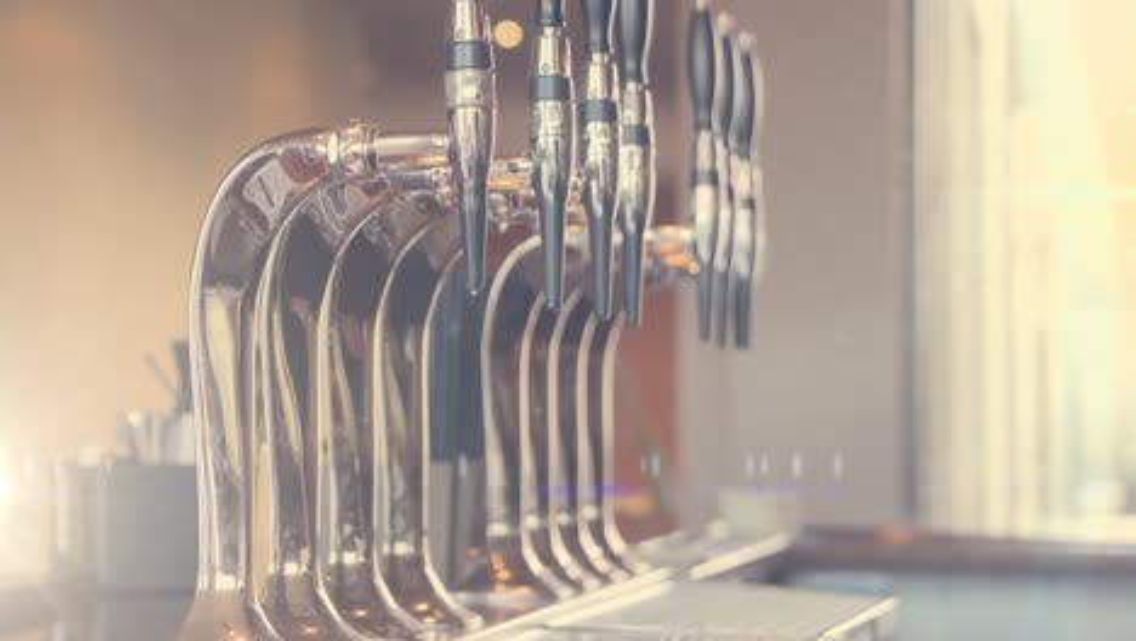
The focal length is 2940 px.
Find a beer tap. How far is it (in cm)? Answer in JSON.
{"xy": [724, 168], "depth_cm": 263.3}
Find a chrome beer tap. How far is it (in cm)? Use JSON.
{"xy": [506, 447], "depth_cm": 248.7}
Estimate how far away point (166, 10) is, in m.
2.349
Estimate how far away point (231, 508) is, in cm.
203.8
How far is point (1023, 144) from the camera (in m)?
3.431
